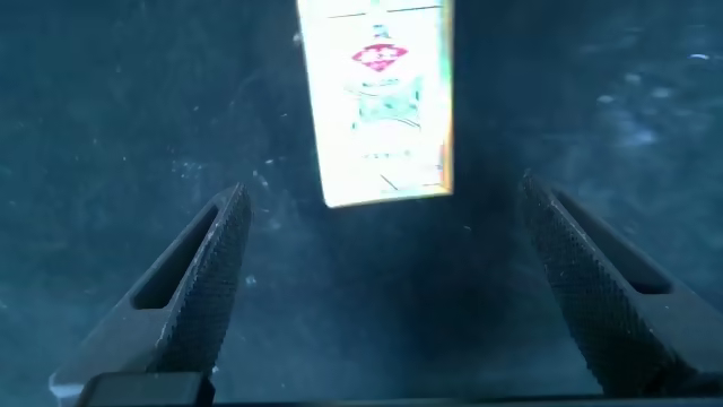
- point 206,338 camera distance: 0.09 m
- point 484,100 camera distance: 0.18 m
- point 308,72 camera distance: 0.16 m
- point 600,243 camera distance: 0.09 m
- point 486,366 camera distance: 0.24 m
